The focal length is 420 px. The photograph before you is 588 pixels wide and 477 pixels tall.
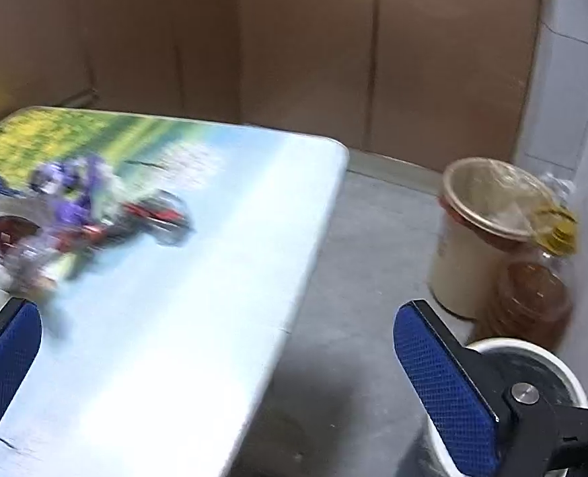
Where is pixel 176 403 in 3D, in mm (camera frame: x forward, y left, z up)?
(251, 72, -111)

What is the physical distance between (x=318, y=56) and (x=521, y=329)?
0.920m

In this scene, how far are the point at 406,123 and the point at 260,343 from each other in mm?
1016

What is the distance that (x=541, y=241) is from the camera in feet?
2.009

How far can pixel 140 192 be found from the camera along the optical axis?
1.406 feet

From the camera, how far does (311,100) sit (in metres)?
1.249

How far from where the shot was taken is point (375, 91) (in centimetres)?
113.9

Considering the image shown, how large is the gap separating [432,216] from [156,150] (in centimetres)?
89.9

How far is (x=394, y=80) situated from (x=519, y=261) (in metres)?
0.640

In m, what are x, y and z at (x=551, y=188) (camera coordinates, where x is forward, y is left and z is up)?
(0.841, -0.615, 0.092)

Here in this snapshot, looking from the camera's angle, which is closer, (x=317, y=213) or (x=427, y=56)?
(x=317, y=213)

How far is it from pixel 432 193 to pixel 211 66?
0.786 m

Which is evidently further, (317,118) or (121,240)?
(317,118)

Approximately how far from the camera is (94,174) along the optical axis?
0.364m

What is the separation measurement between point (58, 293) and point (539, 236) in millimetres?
694

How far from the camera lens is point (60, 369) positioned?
0.255 metres

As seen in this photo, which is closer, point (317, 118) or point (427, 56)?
point (427, 56)

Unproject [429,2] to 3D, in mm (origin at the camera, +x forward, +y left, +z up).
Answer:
(917, -381, 591)

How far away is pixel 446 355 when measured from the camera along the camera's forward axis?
88 mm

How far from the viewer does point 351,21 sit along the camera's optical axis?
104.0 cm

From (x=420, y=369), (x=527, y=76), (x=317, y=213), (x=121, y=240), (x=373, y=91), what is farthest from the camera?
(x=373, y=91)

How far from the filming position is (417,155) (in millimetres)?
1204

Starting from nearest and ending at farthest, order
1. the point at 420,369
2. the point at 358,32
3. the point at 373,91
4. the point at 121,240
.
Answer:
1. the point at 420,369
2. the point at 121,240
3. the point at 358,32
4. the point at 373,91
